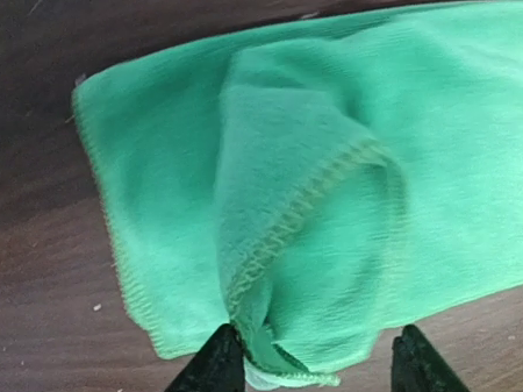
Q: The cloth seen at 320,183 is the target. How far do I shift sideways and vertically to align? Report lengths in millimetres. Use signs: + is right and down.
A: (+1, -28)
